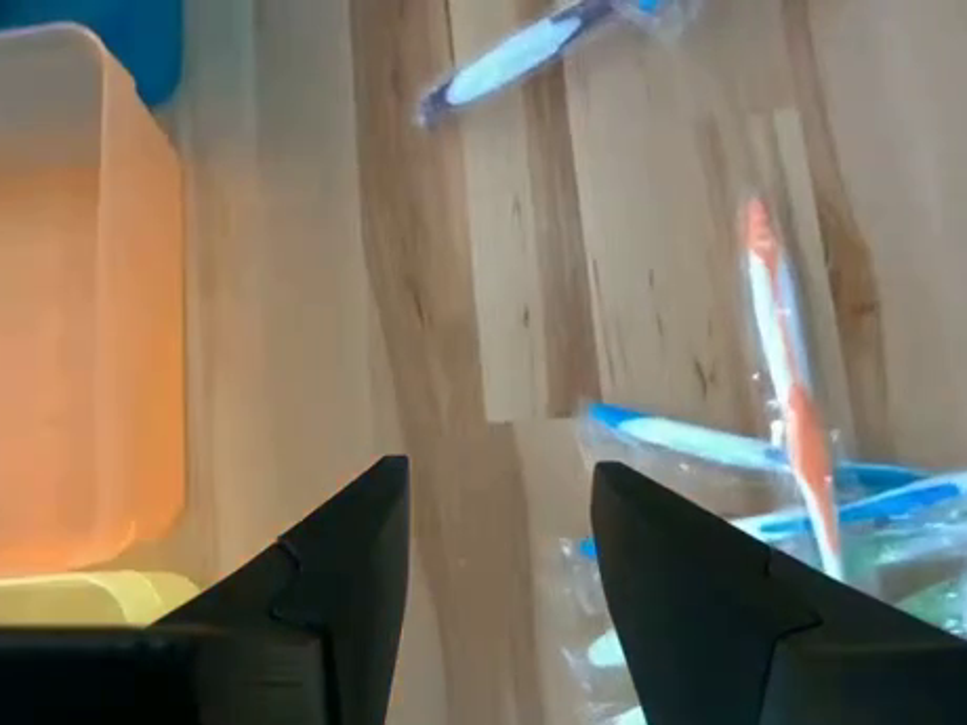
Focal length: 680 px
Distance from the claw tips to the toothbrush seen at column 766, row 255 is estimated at 206 millimeters.
